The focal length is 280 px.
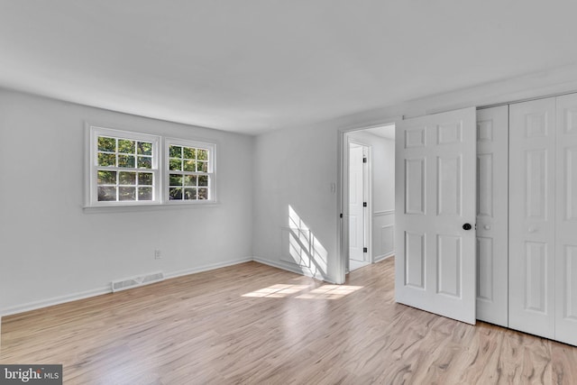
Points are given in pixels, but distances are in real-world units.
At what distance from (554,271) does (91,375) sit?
3.83 m

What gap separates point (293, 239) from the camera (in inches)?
187

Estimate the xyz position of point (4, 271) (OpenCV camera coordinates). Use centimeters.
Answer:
(-305, 85, 302)

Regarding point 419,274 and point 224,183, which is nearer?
point 419,274

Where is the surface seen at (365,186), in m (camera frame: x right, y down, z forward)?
(1.44, -0.12, 5.25)

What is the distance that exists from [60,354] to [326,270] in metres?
3.12

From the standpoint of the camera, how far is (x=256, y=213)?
17.7ft

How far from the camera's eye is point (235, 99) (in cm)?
328

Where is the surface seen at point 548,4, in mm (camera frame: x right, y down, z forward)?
(1487, -1072, 1611)

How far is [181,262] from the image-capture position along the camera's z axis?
14.7 feet

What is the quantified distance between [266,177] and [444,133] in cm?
304

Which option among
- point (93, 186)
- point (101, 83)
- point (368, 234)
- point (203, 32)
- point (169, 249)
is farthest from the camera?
point (368, 234)

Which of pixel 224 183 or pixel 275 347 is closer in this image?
pixel 275 347

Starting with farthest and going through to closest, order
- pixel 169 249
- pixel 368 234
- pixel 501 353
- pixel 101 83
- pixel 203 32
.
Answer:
pixel 368 234
pixel 169 249
pixel 101 83
pixel 501 353
pixel 203 32

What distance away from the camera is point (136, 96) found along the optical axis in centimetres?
318

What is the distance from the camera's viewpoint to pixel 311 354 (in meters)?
2.31

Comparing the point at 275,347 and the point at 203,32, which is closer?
the point at 203,32

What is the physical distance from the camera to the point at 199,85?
2846 mm

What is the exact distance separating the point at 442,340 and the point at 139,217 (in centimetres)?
392

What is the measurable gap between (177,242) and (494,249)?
4124 millimetres

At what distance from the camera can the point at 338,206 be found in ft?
13.5

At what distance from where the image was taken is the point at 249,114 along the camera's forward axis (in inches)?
155

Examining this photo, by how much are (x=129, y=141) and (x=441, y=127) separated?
3.99 meters
